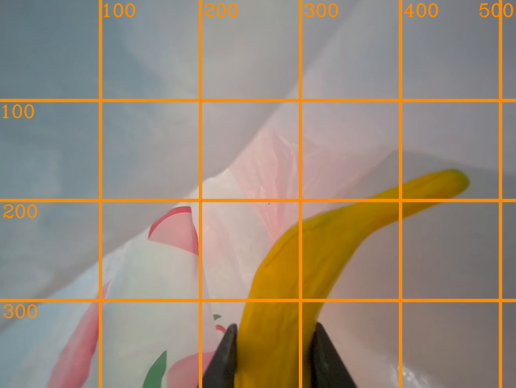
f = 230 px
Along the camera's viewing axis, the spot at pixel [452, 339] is 11cm out.
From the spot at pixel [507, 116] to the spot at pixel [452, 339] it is 12cm.
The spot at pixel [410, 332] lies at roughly 12cm from the camera.
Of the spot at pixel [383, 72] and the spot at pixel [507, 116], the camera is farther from the spot at pixel [383, 72].
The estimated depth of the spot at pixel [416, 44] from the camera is 15cm.
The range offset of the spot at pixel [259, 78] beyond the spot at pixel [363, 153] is 9cm.
